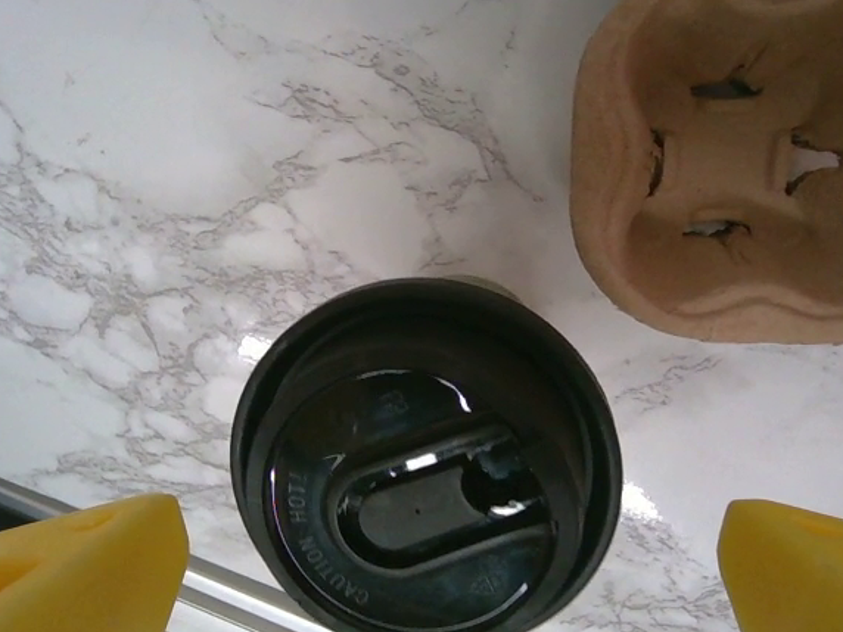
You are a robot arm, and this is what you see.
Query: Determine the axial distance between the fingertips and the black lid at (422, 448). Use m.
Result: 0.021 m.
